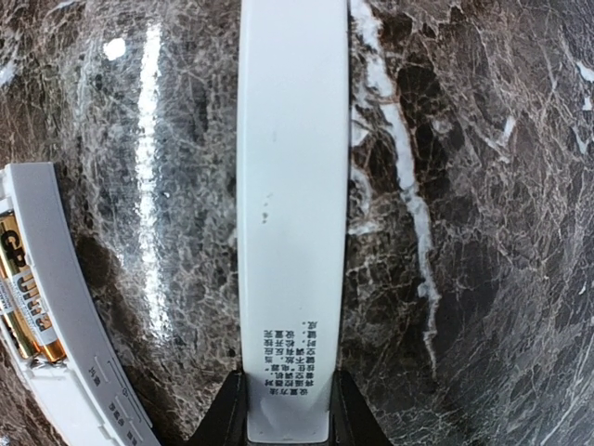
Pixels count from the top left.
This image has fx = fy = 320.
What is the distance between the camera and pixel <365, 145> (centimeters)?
About 8.2cm

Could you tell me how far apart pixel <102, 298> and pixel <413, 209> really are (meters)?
About 0.100m

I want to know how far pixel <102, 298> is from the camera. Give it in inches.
About 3.5in

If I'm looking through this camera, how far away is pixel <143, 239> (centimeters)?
About 8.6cm

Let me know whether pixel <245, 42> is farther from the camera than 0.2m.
No

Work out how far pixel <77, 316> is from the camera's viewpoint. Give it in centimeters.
About 7.8cm

